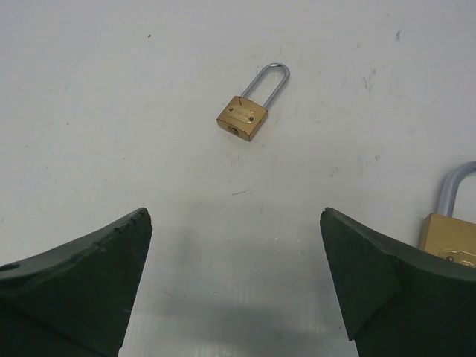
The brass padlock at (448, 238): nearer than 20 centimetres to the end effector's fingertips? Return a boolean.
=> true
